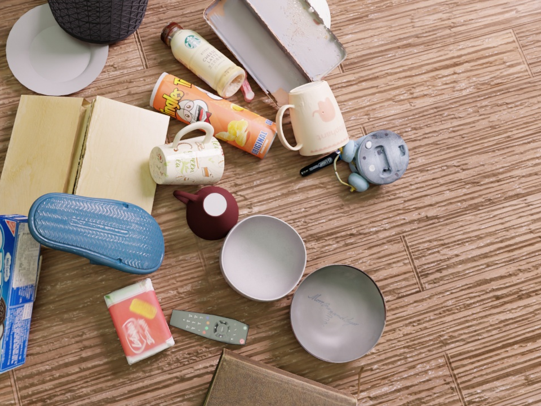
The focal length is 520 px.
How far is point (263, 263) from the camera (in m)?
0.79
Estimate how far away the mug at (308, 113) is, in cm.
83.4
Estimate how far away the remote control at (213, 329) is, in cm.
82.1
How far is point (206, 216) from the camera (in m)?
0.77
